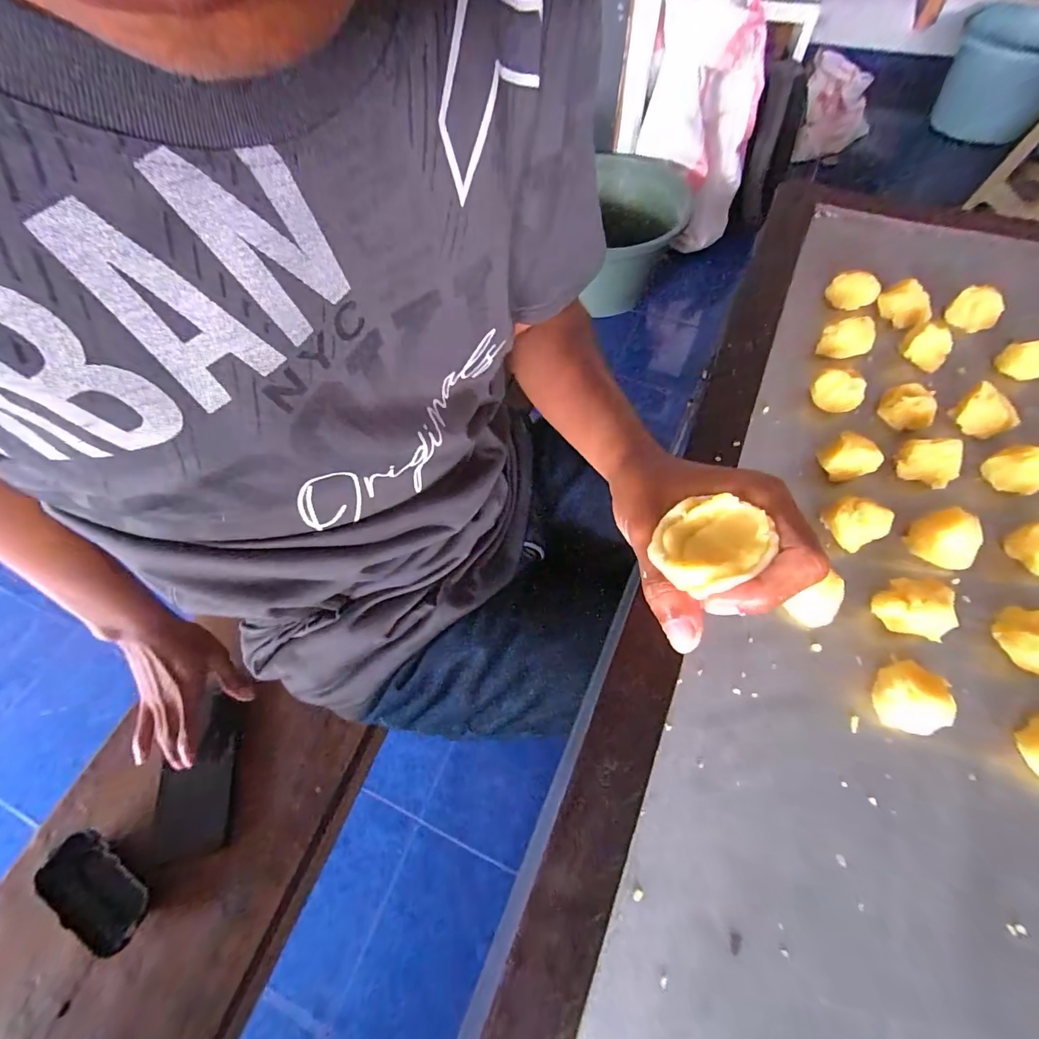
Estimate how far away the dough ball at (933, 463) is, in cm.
28.8
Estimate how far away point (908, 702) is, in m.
0.218
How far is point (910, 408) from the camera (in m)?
0.302
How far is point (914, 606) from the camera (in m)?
0.233
